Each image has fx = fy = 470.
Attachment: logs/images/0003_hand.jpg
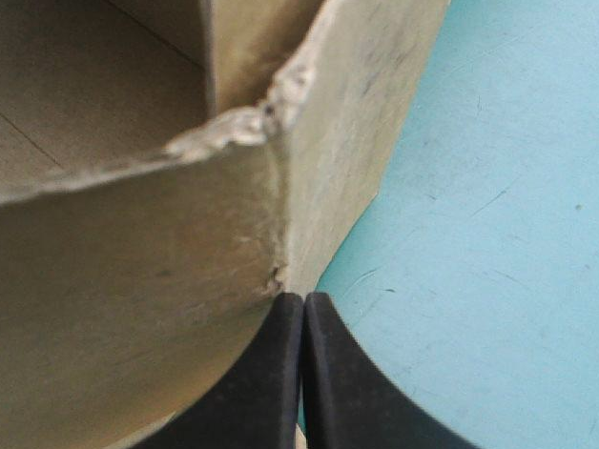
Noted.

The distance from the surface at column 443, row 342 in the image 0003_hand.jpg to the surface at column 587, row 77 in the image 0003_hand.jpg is 0.18 m.
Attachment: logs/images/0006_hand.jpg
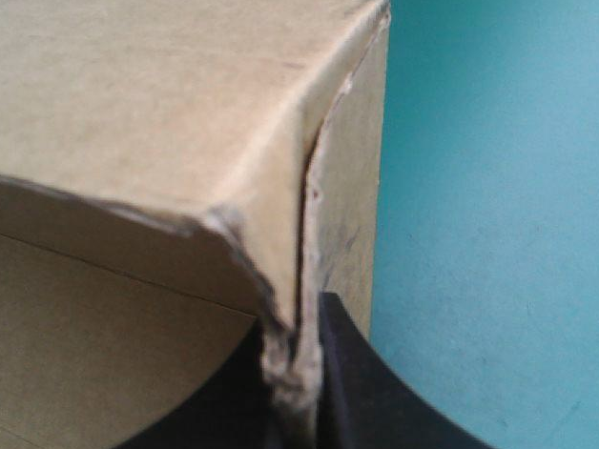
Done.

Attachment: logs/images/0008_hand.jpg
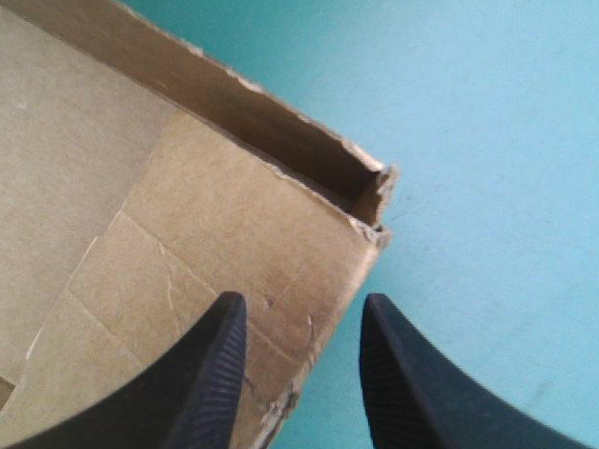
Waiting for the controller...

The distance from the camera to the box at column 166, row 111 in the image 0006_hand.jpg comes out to 0.09 m.
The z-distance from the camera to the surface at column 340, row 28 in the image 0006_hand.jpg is 0.11 m.
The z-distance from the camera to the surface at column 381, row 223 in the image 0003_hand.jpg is 0.25 m.
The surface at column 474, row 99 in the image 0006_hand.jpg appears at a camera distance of 0.36 m.
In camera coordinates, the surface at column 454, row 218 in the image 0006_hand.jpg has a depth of 0.32 m.
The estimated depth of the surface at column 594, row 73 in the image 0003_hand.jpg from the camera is 0.28 m.
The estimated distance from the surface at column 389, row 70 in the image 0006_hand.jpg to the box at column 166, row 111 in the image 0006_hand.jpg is 0.34 m.
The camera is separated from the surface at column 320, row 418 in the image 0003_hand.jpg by 0.07 m.
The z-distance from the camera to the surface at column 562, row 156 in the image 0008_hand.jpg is 0.24 m.
